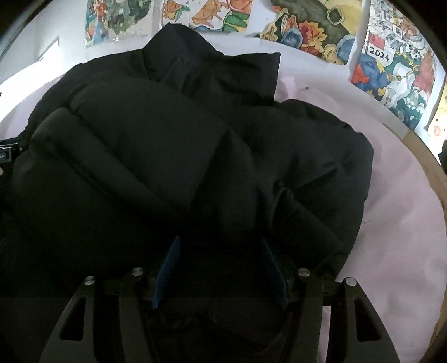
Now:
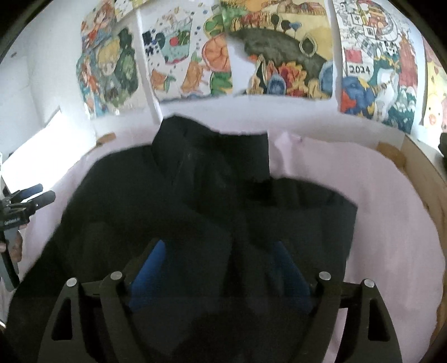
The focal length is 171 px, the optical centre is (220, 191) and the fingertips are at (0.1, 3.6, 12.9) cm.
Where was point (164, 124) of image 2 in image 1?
[163, 29]
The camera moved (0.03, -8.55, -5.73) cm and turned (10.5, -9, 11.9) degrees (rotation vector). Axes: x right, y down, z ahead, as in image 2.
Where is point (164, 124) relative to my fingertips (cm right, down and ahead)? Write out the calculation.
Match in image 1: (163, 29)
Lens distortion: too large to triangulate
Estimated depth ≈ 24.8 cm
Right of the camera ≈ -9.1 cm
Down from the camera ≈ -10.8 cm
Offset = (right, down, depth) - fingertips = (-9.1, -10.8, 24.8) - (0.1, 3.6, 12.9) = (-9.2, -14.4, 11.9) cm
Between the fingers? no
